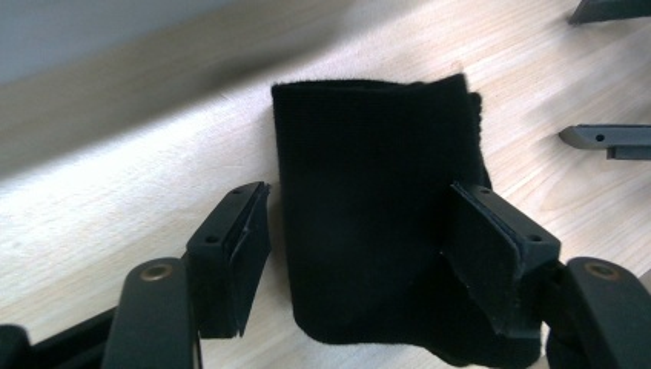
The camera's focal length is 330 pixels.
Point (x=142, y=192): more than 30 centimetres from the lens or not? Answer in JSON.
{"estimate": false}
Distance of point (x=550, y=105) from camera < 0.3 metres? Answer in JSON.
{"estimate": true}
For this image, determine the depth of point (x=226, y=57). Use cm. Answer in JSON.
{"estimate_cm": 11.8}
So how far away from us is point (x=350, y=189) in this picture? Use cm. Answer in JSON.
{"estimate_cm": 10.1}
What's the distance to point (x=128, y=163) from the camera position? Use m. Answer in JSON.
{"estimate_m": 0.111}
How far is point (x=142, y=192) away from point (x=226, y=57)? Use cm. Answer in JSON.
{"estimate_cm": 5.5}
